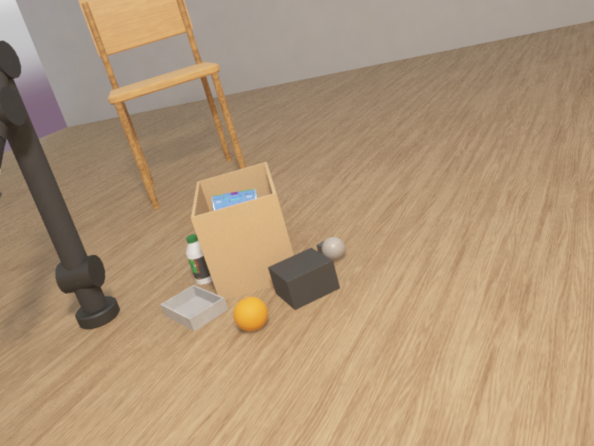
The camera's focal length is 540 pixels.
Estimate the camera's range to the bottle near (197, 260).
about 1.38 metres

Is the box near (304, 278) nearer than 2 metres to the camera or not?
yes

What's the camera depth reading for the surface at (49, 251)?
about 1.99 metres

Based on this photo, what's the distance between the tray near (194, 305) and the bottle near (197, 260)?
about 0.13 metres

What distance separates the ball near (333, 248) from the camera?
about 1.31 metres

Guess how far the surface at (437, 115) is from the lens.
about 2.35 metres

